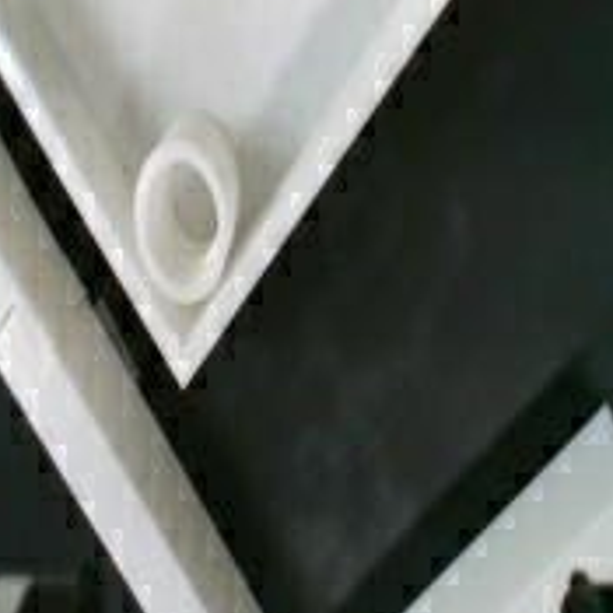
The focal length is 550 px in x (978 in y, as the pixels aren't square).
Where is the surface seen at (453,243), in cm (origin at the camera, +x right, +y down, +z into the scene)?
(5.7, -1.4, 21.7)

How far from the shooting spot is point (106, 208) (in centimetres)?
19.1

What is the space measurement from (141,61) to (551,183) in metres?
0.15

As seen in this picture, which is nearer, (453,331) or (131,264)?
(131,264)

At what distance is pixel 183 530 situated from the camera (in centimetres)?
22.8

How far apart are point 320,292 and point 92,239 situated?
0.09 meters

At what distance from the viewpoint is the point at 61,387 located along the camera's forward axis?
20.7 centimetres

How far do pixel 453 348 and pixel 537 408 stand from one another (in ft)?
0.13

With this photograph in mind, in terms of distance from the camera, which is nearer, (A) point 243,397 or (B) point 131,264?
(B) point 131,264

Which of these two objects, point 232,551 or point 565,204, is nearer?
point 565,204

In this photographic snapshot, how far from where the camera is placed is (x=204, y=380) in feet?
0.76

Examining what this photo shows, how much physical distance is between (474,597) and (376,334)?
2.92 inches

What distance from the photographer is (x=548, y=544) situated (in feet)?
0.72

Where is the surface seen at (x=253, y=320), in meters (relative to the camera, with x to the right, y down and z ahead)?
(-0.022, 0.003, 0.226)

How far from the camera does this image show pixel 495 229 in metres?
0.22

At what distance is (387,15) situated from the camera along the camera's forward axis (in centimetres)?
19.6

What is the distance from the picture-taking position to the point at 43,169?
0.712 feet

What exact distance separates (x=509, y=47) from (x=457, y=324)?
0.202 feet

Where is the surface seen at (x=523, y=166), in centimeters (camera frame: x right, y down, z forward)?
(8.1, -3.0, 21.0)

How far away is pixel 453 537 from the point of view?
0.24 metres
